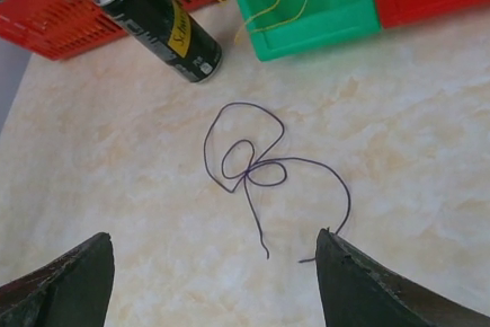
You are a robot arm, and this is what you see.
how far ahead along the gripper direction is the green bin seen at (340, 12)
0.269 m in the pointing direction.
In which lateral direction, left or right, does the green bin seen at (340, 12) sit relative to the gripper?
Right, no doubt.
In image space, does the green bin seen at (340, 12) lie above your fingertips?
Yes.
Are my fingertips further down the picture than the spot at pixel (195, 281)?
No.
